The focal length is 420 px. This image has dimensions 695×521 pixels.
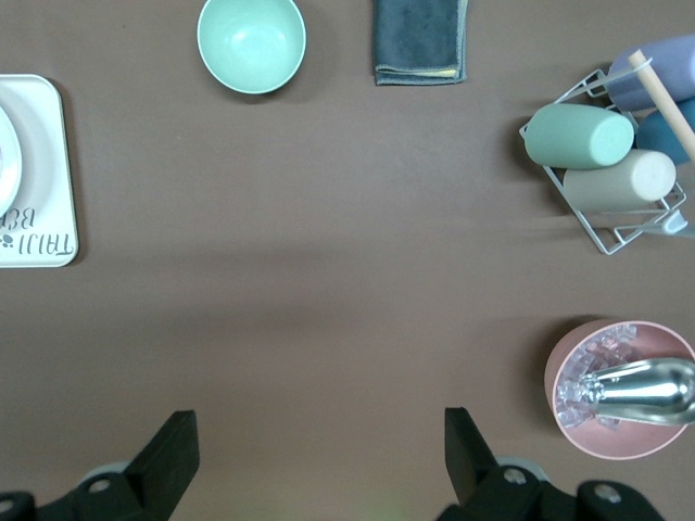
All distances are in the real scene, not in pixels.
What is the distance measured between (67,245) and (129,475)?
61.5cm

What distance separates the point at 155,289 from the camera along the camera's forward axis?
62.3 cm

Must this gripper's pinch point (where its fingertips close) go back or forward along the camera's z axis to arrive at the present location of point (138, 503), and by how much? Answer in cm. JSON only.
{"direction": "back", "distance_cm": 6.7}

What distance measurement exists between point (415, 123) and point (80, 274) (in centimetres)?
53.6

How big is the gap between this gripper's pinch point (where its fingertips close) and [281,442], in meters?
0.556

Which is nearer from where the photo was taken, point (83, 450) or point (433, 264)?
point (433, 264)

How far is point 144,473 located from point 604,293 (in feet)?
2.199

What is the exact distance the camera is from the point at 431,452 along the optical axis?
0.664 m

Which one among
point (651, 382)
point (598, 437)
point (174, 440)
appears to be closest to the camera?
point (174, 440)

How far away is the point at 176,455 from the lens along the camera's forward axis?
0.130m

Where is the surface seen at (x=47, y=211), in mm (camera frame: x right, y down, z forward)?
(-438, -74, 602)

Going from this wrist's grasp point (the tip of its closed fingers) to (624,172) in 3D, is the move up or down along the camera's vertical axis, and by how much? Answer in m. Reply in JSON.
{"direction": "up", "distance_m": 0.160}

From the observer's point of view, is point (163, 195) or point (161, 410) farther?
point (161, 410)

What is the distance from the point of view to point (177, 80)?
57.5 cm

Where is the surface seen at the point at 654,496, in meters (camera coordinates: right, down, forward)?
(0.493, 0.380, 0.676)

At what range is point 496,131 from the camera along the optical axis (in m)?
0.586

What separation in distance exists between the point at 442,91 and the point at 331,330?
0.376 metres

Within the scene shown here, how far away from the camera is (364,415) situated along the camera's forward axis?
0.655 metres

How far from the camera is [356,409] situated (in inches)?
25.72

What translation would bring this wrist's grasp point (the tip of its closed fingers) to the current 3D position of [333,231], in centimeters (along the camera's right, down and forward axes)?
(-1.3, -10.4, 44.5)

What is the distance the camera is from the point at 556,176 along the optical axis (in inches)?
23.12

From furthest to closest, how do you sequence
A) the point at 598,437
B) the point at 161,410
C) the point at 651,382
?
1. the point at 161,410
2. the point at 598,437
3. the point at 651,382

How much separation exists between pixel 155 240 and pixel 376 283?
0.329 metres

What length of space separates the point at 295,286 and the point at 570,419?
0.439m

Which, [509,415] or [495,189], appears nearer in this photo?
[495,189]

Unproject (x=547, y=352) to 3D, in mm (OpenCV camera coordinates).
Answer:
(302, 137, 638)

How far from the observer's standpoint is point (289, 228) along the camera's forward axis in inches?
23.94
